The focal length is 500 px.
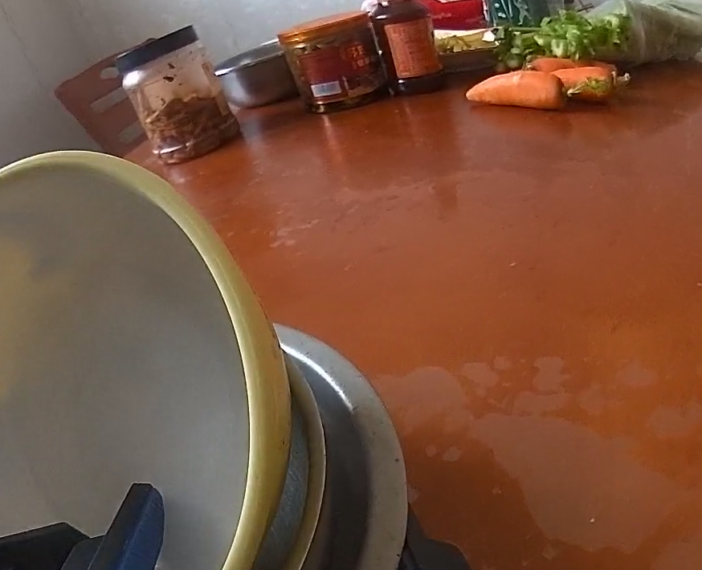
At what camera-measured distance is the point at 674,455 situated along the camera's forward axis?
0.432 ft

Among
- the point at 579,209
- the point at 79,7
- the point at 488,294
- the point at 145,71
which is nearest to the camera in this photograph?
the point at 488,294

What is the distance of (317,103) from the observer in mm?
502

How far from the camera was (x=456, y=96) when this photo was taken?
1.512 feet

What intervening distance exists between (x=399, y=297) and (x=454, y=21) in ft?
1.967

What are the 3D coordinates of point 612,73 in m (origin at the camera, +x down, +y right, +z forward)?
(-0.195, 0.237, 0.370)

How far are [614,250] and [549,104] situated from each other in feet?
0.700

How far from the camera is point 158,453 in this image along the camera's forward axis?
0.109 meters

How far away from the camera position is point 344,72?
1.559 feet

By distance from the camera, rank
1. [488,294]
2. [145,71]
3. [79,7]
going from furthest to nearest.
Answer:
[79,7] > [145,71] > [488,294]

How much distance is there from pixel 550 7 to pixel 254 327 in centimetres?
78.2

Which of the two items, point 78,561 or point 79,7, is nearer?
point 78,561

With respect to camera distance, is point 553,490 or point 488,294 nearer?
point 553,490

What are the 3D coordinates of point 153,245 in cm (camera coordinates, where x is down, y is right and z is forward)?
(-1.0, -4.3, 10.3)

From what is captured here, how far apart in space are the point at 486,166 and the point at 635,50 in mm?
331

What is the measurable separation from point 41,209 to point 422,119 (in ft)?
1.232

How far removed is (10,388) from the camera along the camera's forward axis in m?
0.110

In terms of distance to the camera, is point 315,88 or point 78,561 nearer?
point 78,561

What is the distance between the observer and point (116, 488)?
109mm

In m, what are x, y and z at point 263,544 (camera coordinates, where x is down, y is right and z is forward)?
(0.047, -0.015, 0.081)

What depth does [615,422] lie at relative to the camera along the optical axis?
0.148 metres

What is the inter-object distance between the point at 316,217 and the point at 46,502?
9.28 inches

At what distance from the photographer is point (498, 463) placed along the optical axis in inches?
5.79
